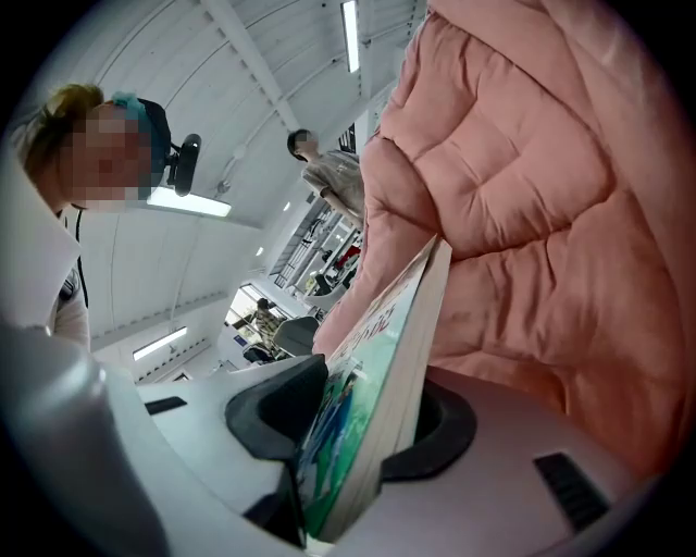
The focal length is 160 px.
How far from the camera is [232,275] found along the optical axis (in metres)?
3.34

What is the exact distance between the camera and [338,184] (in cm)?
99.9

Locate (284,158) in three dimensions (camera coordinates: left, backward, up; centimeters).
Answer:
(118.6, -249.1, 214.5)

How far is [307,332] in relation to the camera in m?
1.20

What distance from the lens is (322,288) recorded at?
2336mm

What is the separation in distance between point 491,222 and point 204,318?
462.7cm

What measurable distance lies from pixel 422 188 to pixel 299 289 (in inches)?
122.60

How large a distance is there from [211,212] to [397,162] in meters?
2.26

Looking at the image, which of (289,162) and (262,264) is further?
(262,264)

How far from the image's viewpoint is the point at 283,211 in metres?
3.13

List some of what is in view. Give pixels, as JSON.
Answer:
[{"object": "book", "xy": [374, 401]}, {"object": "seat", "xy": [543, 239]}]

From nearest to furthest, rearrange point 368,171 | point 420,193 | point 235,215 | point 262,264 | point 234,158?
point 420,193, point 368,171, point 234,158, point 235,215, point 262,264

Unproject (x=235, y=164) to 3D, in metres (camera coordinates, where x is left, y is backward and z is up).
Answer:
(1.587, -1.750, 1.553)

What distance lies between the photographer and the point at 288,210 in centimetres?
358.7

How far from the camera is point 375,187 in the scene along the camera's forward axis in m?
0.41

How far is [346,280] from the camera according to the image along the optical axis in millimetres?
1079

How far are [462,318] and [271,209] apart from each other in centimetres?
371.2

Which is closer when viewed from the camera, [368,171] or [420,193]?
[420,193]
